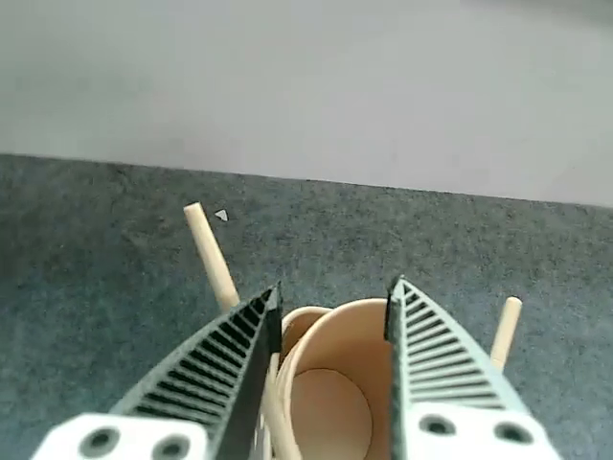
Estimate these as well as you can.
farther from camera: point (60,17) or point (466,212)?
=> Point (466,212).
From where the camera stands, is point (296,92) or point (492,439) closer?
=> Point (492,439).
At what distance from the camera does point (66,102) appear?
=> About 13.0 in.
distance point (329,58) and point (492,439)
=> About 11.6 in.
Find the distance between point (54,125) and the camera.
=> About 13.6 in.
